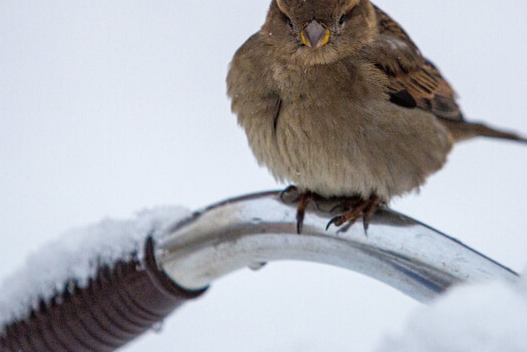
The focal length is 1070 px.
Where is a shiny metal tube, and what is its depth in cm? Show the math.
Pixel: (350, 248)
Edges: (165, 236), (515, 275)
Apparent span = √((515 - 165)² + (275 - 236)²) = 352 px
Real span ≈ 11.8 cm
Distance from the camera = focal length · real span / apparent span = 1070 · 11.8 / 352 = 35.9 cm
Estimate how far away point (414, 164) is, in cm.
44.8
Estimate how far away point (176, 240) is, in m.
0.367
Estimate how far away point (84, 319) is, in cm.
36.4
